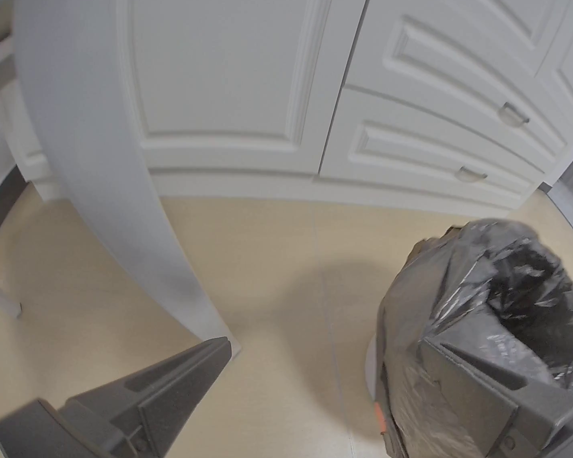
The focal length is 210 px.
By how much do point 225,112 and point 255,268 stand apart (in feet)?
0.881

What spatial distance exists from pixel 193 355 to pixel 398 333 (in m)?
0.108

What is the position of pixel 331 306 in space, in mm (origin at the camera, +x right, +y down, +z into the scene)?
(74, 132, 334)

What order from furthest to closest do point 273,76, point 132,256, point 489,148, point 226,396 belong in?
point 489,148 > point 273,76 > point 226,396 > point 132,256

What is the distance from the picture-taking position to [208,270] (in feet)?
1.174

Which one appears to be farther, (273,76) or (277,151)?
(277,151)

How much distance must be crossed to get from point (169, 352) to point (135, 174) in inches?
12.24

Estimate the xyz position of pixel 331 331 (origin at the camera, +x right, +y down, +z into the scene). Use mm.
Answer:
(69, 165, 307)

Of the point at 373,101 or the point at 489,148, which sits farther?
the point at 489,148

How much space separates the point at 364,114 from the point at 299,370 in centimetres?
42.6

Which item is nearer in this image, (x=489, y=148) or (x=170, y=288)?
(x=170, y=288)

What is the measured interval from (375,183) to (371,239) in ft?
0.426

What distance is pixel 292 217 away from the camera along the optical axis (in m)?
0.452

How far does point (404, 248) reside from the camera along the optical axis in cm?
42.8

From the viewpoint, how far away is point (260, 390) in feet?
0.788

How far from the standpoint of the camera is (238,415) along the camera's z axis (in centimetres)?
21.6

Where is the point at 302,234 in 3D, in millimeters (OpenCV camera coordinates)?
(33, 11, 424)

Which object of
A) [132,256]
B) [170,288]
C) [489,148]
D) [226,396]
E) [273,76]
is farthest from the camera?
[489,148]

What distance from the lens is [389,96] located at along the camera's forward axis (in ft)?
0.954

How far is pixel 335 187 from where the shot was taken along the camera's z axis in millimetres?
457

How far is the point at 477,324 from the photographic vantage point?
0.074 meters

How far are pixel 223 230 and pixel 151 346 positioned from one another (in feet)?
0.793

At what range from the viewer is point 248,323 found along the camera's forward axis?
306mm
